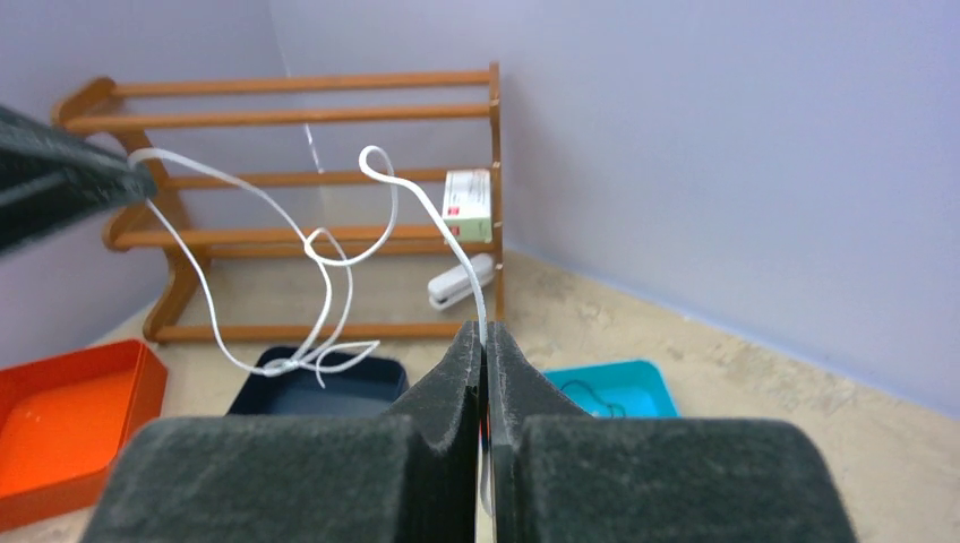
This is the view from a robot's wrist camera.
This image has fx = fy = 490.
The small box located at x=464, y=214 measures 5.5 centimetres across.
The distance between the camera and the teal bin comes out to 60.5 centimetres.
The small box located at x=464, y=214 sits 55.1 centimetres from the camera.
